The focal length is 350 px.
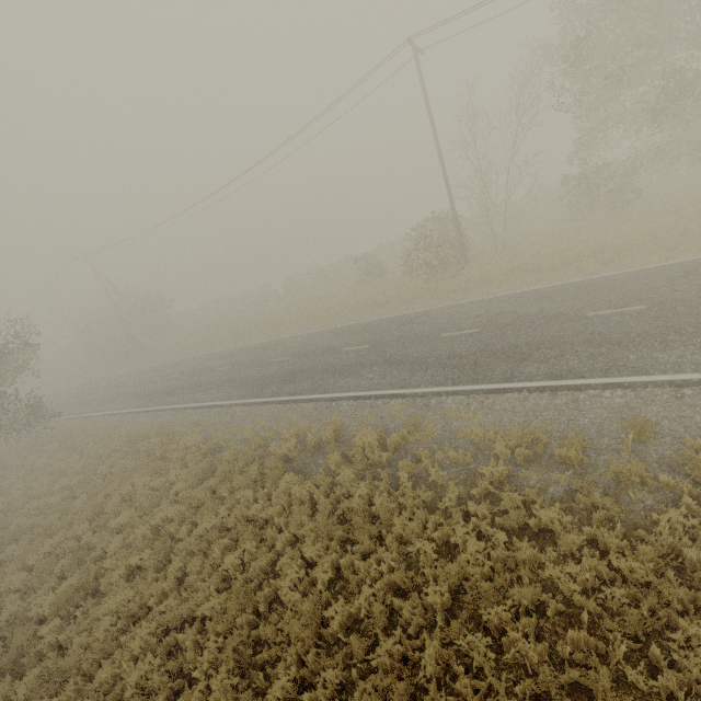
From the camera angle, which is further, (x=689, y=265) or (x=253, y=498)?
(x=689, y=265)

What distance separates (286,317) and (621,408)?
2350 centimetres

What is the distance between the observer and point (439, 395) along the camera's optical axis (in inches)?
439

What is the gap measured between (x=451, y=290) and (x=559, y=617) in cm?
1555

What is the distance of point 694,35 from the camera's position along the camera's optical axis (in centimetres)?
1447

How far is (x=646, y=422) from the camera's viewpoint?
7.02 metres

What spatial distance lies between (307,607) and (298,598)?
621mm

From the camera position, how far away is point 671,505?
19.7ft

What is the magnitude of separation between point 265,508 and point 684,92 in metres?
21.1

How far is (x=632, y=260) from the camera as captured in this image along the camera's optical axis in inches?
571

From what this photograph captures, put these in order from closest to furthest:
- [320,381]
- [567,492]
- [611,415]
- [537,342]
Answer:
[567,492] → [611,415] → [537,342] → [320,381]

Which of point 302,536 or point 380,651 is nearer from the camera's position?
point 380,651

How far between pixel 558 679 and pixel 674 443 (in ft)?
16.4

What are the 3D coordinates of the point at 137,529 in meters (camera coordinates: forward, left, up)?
(10.34, 6.28, -5.28)

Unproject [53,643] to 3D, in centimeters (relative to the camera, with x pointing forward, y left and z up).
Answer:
(820, 696, -686)

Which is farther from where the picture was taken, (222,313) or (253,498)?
(222,313)

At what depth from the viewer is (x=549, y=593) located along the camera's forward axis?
18.7ft

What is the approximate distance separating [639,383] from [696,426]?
1.56 m

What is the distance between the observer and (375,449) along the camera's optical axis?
9.74 meters

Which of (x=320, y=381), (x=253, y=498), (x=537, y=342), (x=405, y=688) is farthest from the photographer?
(x=320, y=381)
